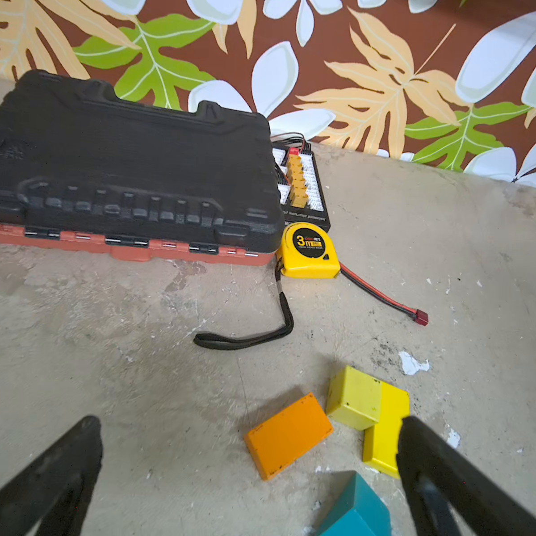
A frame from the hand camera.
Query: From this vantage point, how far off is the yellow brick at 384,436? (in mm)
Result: 219
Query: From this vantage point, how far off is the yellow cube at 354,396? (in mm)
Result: 216
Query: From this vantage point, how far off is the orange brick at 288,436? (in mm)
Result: 206
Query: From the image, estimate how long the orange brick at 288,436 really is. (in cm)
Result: 5.9
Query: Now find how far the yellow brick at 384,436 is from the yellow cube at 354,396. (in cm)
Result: 3.6
